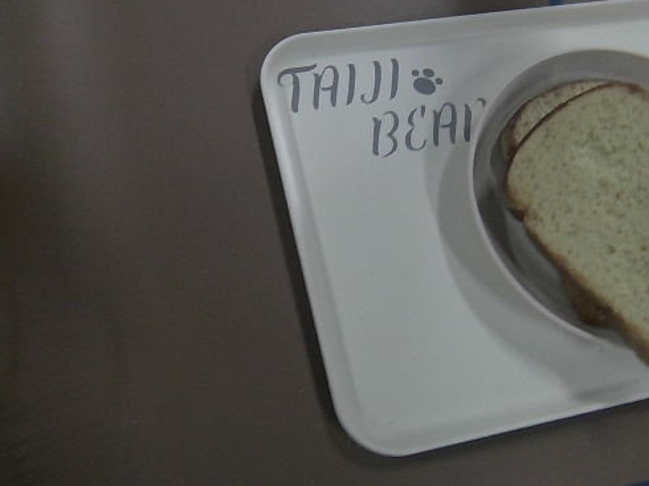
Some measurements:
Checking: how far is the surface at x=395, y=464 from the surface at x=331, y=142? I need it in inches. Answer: 8 inches.
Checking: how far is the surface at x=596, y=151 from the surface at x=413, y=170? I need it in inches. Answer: 4 inches.
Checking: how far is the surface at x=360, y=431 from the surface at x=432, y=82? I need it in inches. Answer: 9 inches.
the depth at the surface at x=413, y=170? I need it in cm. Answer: 39 centimetres.
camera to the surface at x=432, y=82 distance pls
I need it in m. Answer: 0.41 metres.
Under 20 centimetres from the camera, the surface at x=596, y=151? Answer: No.
